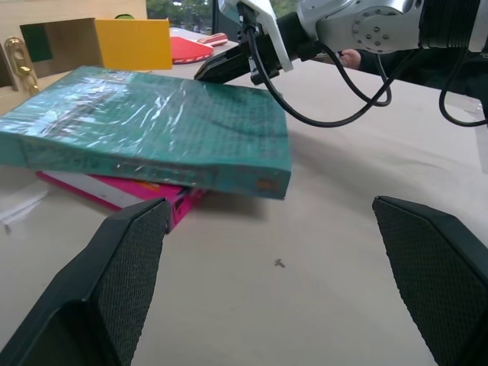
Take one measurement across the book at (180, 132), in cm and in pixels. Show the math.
True size ~ 23.3 cm
Endpoints: (10, 112), (288, 145)
Size in pixels = sqrt((288 - 10)**2 + (145 - 112)**2) = 280 px
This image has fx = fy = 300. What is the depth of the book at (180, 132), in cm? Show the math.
Depth = focal length * true size / size in pixels = 300 * 23.3 / 280 = 25.0 cm
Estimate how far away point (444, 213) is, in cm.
7.6
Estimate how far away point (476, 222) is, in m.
0.274
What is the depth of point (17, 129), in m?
0.225
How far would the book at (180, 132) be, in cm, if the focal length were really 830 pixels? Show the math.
Depth = focal length * true size / size in pixels = 830 * 23.3 / 280 = 69.1 cm
